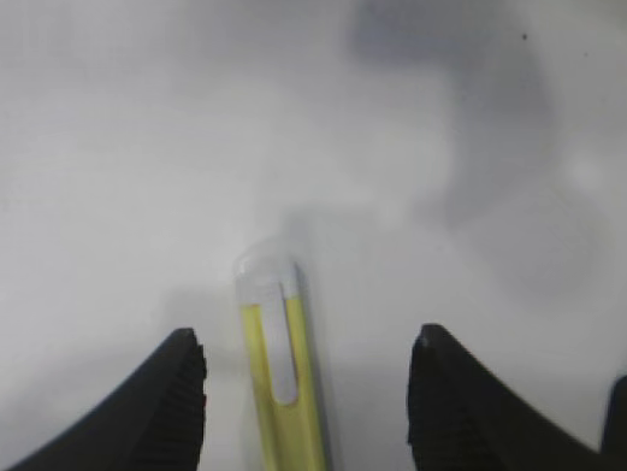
**For the point at <130, 407> and the point at <67, 287>, which is farther from the camera?**
the point at <67, 287>

**Between the point at <130, 407> and the point at <521, 93>, how far is it in cm?**
about 13.0 centimeters

**what is distance between the point at <190, 176> and the point at <483, 265>
Measure in cm.**
about 8.2 centimeters

